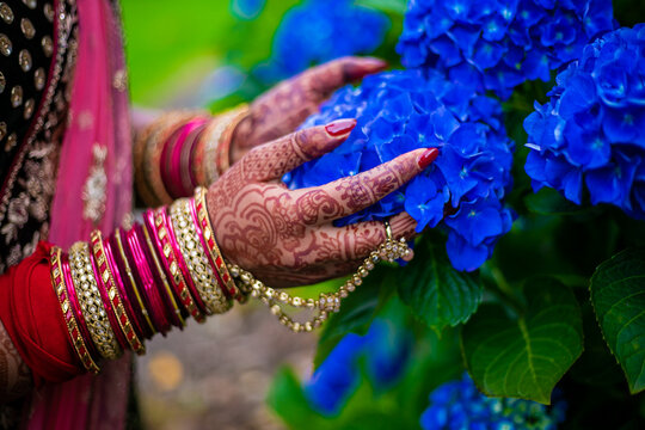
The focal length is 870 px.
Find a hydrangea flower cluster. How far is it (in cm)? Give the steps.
Position in the image: (413, 128)
Edge pixels: (335, 94), (511, 216)
Size in the image = √((511 - 335)² + (216 - 94)²) = 214 px
Real size ≈ 12.1 cm
Depth = focal length · real size / size in the image = 870 · 12.1 / 214 = 49.2 cm
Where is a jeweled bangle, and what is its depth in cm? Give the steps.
Position in the image: (69, 312)
Edge pixels: (51, 249), (88, 370)
Size in the image = √((88 - 51)² + (370 - 249)²) = 127 px
Real size ≈ 7.3 cm
Depth = focal length · real size / size in the image = 870 · 7.3 / 127 = 50.0 cm
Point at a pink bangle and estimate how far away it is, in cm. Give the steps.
Position in the image: (123, 303)
Edge pixels: (103, 240), (139, 354)
Size in the image = √((139 - 103)² + (354 - 240)²) = 120 px
Real size ≈ 7.0 cm
Depth = focal length · real size / size in the image = 870 · 7.0 / 120 = 50.8 cm
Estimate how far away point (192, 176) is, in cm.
66.3
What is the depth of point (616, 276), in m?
0.48
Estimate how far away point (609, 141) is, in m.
0.43
